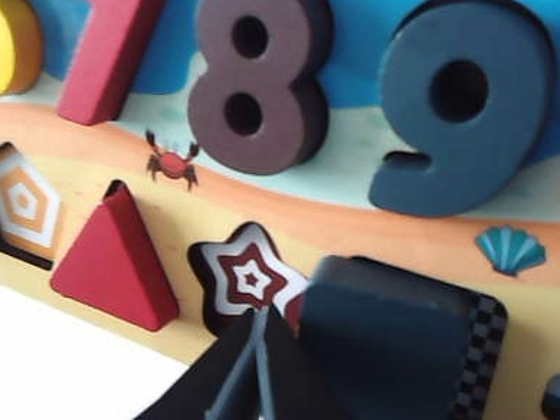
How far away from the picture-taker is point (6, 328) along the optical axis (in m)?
0.205

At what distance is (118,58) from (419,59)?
0.066 m

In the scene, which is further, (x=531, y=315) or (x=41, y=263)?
(x=41, y=263)

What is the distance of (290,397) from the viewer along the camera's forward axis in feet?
0.275

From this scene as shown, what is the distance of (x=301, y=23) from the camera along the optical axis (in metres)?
0.118

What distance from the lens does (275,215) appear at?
5.72 inches

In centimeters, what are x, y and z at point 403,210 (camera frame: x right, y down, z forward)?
(2.3, 0.0, 12.3)

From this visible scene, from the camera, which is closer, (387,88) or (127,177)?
(387,88)

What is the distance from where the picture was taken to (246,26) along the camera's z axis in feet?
0.417

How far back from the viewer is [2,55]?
0.158 m

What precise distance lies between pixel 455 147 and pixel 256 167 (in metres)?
0.041

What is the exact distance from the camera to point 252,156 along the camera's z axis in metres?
0.133

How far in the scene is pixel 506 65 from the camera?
0.343 ft

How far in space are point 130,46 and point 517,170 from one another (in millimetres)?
83

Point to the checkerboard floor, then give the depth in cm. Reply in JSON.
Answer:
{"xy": [485, 358], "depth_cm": 13.7}

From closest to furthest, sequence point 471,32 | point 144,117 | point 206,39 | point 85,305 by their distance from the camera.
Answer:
point 471,32, point 206,39, point 144,117, point 85,305

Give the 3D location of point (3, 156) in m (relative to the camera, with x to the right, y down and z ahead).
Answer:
(-0.077, -0.015, 0.186)

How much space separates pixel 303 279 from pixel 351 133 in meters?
0.040

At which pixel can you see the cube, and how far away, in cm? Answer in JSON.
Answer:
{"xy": [385, 344], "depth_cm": 12.8}
